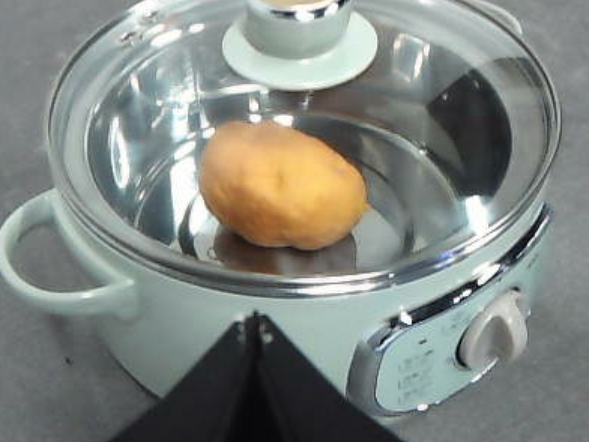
What's the camera's distance to the spot at pixel (x=577, y=370) (mm)? Tell me briefly. Answer: About 388 mm from the camera.
Estimate the true distance between the spot at pixel (x=450, y=364) and the oval orange-brown potato at pixel (x=283, y=185). Answer in mm. Answer in a sentence. Answer: I get 114 mm.
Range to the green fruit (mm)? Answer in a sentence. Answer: I can't tell, because I don't see any green fruit.
